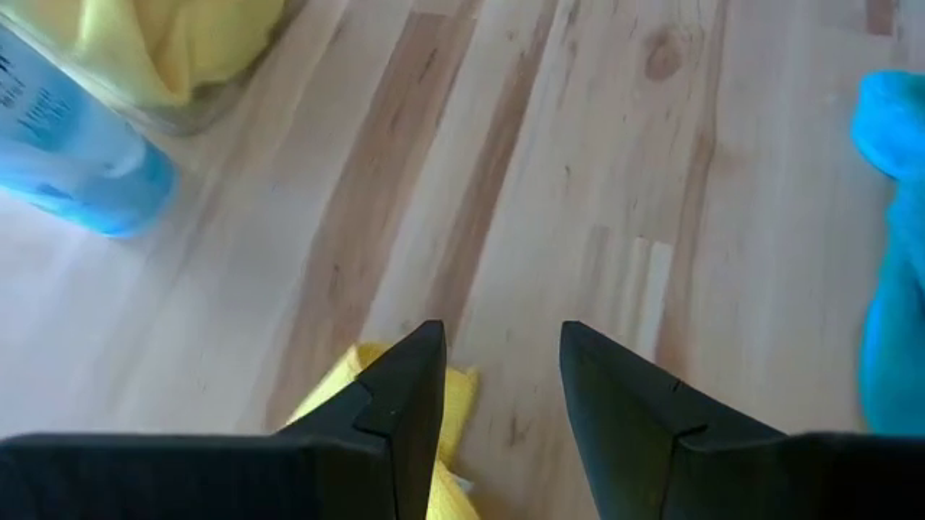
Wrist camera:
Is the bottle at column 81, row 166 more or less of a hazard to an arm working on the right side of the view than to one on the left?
less
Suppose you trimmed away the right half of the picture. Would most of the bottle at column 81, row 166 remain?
yes
